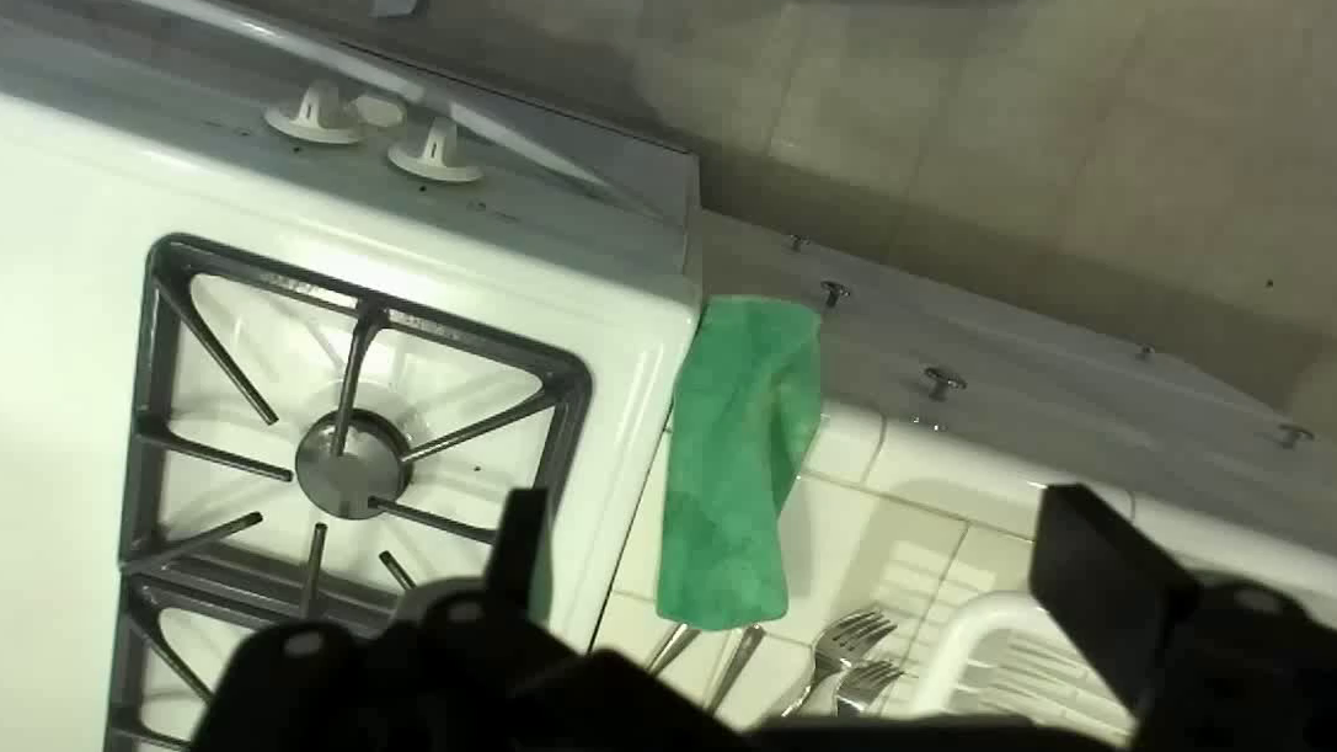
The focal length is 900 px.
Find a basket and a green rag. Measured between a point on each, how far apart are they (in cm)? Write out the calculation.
Basket: at (962, 638), depth ≈ 43.8 cm
Green rag: at (741, 464), depth ≈ 50.5 cm
Offset across the image ≈ 12.7 cm
Depth offset = 50.5 - 43.8 = 6.7 cm
Total distance = √(offset across the image² + depth offset²) = √(12.7² + 6.7²) = 14.4 cm
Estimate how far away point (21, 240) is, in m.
0.52
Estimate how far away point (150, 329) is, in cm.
52.8
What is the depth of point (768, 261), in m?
1.03
